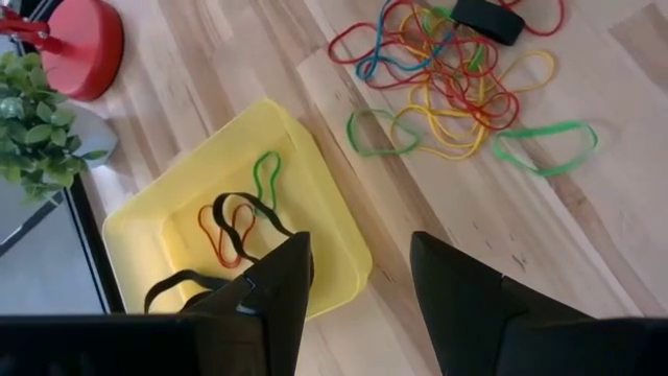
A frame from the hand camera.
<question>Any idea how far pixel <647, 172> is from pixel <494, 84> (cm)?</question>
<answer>12.6</answer>
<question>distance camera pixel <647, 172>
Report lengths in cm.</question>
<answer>23.9</answer>
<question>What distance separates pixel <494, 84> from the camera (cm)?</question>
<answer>28.0</answer>
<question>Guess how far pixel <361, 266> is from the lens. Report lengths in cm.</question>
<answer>27.9</answer>
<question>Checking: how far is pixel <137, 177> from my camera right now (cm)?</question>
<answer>44.5</answer>
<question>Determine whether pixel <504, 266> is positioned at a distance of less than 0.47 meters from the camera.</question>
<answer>Yes</answer>
